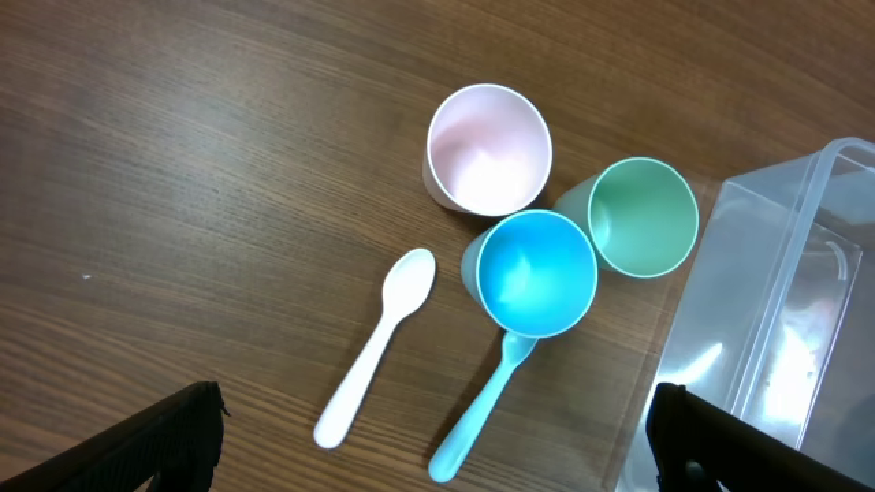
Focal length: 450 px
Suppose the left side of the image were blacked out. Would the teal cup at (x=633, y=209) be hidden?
no
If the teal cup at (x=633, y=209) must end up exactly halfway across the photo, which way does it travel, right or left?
left
